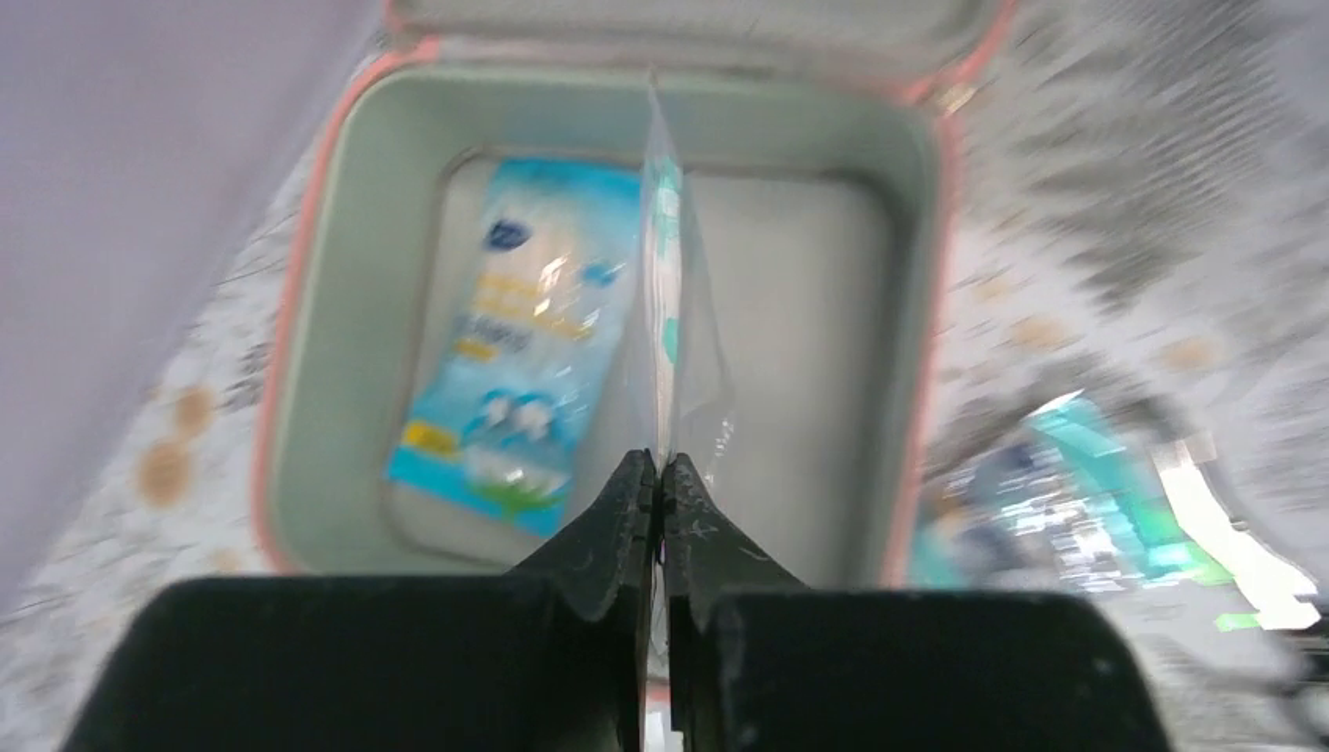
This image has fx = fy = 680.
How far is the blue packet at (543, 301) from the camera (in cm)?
32.6
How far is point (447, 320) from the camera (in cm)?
35.2
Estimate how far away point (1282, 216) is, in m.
0.269
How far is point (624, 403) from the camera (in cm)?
31.6
